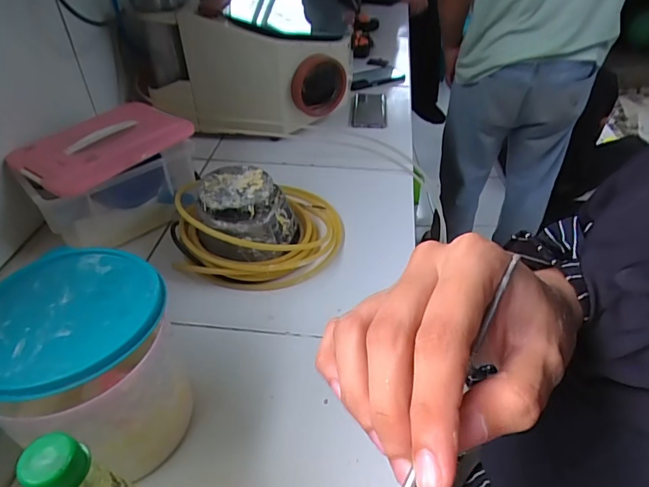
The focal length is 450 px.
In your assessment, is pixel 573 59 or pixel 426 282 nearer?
pixel 426 282

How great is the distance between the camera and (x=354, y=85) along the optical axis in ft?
3.696

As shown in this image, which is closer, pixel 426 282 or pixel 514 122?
pixel 426 282

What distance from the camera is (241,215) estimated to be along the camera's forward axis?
1.956 ft

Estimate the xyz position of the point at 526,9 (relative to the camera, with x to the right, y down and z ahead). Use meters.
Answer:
(0.520, -0.602, 1.166)

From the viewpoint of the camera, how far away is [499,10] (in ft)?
3.872

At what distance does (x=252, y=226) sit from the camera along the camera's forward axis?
594mm

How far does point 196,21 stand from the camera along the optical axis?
789 mm

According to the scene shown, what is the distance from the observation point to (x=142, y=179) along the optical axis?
0.668m

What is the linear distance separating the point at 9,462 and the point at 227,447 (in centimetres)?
20.3

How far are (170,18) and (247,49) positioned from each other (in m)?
0.146

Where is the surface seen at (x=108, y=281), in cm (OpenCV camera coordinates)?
(-20.4, 3.6, 42.8)

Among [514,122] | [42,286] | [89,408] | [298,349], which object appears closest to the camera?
[89,408]

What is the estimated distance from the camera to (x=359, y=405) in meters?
0.161

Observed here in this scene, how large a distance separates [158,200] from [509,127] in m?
1.080

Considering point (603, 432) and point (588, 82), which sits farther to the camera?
point (588, 82)

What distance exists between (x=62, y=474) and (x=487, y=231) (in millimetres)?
1965

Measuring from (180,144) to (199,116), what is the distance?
17.1 centimetres

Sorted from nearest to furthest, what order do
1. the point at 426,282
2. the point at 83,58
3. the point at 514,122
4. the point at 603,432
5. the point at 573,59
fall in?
the point at 426,282
the point at 603,432
the point at 83,58
the point at 573,59
the point at 514,122

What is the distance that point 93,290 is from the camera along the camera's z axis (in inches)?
16.55

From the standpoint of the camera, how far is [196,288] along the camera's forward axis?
635 mm

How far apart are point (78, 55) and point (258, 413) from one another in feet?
2.238

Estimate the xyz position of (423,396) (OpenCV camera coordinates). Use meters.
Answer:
(0.031, 0.048, 0.141)
